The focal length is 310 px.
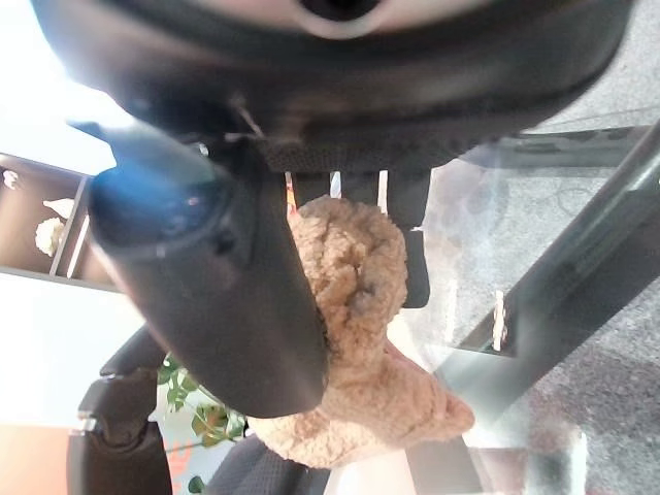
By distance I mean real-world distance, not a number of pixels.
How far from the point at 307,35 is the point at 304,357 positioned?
0.062 metres

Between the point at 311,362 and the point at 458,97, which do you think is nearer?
the point at 458,97

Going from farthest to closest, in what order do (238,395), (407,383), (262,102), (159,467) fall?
1. (159,467)
2. (407,383)
3. (238,395)
4. (262,102)

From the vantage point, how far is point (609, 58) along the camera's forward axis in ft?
0.162

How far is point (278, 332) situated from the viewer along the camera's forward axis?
6.5cm

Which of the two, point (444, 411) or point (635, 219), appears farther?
point (635, 219)

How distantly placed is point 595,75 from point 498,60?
19 millimetres

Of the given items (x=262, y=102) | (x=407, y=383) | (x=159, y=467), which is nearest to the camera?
(x=262, y=102)

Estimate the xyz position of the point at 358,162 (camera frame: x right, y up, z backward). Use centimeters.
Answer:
(0.6, 2.2, -7.1)

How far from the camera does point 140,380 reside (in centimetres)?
16.6

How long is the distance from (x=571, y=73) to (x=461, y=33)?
0.069ft

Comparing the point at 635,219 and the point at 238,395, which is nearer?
the point at 238,395

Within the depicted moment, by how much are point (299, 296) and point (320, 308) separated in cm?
1.1

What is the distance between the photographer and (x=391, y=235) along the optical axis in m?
0.081

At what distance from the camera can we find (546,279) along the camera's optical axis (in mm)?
234

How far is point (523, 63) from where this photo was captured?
47 millimetres

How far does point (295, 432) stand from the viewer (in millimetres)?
113

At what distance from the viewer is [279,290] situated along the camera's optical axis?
61 millimetres

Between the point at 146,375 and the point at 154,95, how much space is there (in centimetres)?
16.9

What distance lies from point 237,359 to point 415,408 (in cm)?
6.3

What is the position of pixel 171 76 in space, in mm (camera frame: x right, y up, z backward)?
(-24, 27, -47)

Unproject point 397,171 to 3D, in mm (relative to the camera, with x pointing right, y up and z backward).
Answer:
(19, 24, -89)

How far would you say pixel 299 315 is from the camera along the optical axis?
0.068 meters
